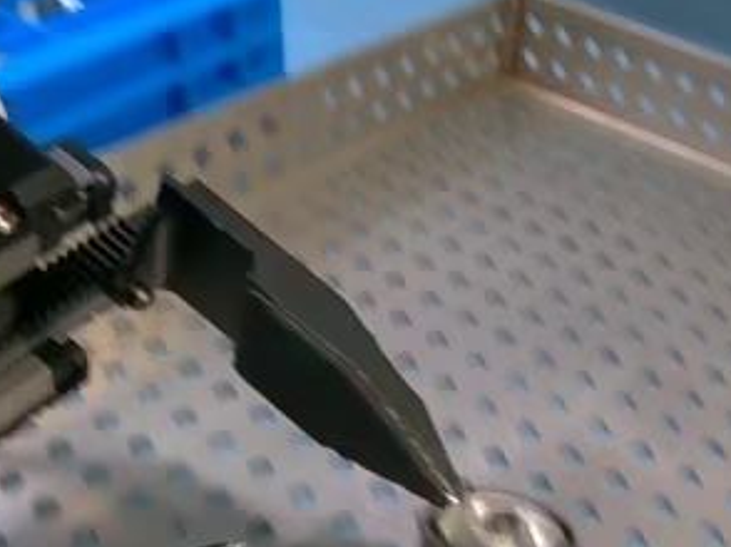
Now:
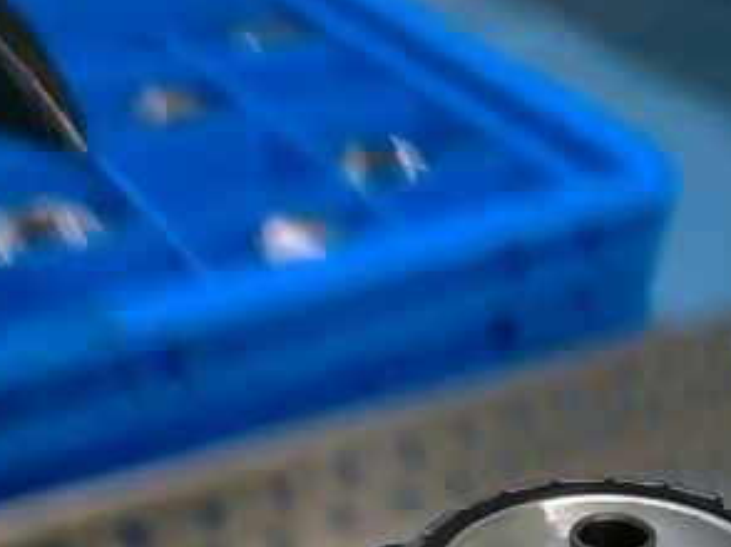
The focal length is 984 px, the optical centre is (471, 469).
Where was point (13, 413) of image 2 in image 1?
out of view
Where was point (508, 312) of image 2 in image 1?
[175, 85]
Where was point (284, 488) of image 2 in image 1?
hidden
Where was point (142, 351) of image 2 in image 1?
out of view
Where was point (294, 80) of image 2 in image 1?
out of view
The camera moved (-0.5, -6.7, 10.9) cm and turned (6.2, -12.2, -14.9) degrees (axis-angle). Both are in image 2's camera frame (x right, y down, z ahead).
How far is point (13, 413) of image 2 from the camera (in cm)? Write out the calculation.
In image 1: out of view, so can't triangulate
Estimated depth ≈ 18.2 cm
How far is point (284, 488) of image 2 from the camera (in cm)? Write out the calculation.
In image 1: hidden, so can't triangulate
Estimated depth ≈ 21.0 cm
